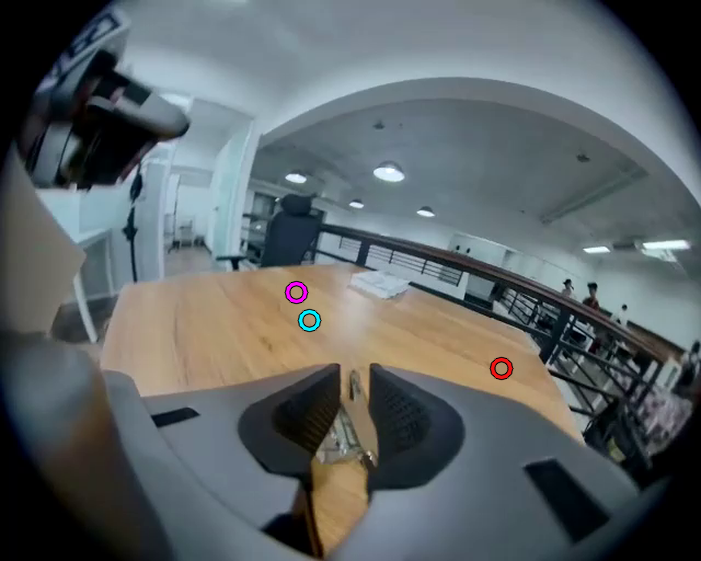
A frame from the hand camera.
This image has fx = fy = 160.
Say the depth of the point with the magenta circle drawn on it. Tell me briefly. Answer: Roughly 49.8 centimeters from the viewpoint.
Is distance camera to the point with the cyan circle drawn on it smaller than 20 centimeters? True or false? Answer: false
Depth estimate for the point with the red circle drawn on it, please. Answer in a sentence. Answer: I'd estimate 30.9 centimeters.
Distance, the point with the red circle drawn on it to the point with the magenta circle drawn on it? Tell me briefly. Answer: About 60.7 centimeters, straight-line.
